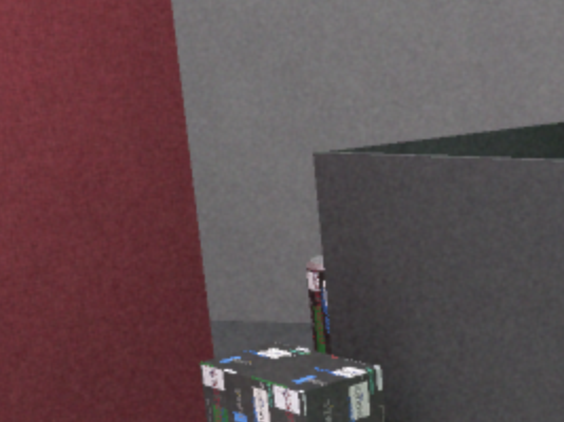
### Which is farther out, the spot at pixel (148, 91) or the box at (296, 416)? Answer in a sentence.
That would be the spot at pixel (148, 91).

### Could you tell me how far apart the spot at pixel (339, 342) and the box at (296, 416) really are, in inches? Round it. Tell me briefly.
Close to 5 inches.

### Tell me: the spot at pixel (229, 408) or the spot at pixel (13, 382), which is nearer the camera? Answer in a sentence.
The closer one is the spot at pixel (229, 408).

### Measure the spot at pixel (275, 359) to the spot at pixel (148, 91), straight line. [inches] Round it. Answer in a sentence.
That's roughly 23 inches.

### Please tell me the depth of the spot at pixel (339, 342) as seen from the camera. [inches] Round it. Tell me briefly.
Maybe 32 inches.

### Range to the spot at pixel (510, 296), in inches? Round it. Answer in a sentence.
That's 25 inches.

